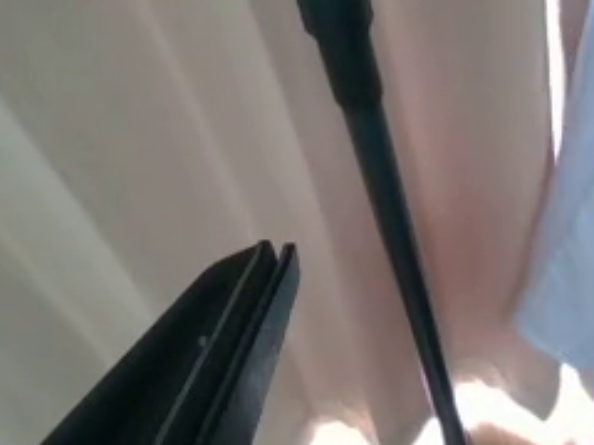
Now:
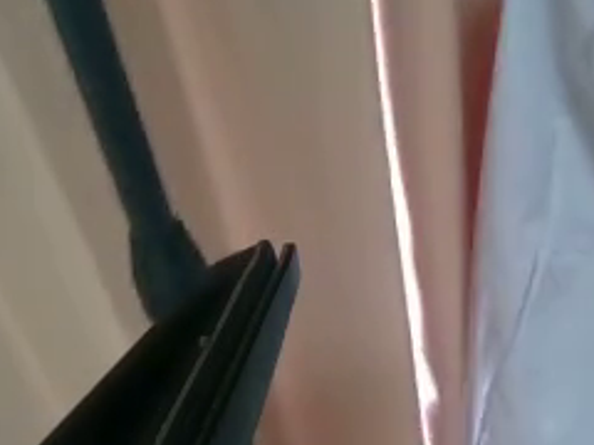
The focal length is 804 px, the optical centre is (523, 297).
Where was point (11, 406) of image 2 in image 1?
[172, 145]
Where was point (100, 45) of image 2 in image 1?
out of view
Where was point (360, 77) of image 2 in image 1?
out of view
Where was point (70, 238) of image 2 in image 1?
out of view
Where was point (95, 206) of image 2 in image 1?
out of view
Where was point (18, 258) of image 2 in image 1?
out of view
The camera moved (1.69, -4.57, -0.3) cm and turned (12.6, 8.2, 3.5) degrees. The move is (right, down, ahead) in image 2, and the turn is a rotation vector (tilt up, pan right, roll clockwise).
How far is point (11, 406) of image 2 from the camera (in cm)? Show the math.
Same point in image 1: (172, 145)
Lens distortion: too large to triangulate
Depth by eye ≈ 57.5 cm
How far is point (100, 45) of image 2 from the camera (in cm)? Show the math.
Same point in image 1: out of view, so can't triangulate
Depth by eye ≈ 30.5 cm
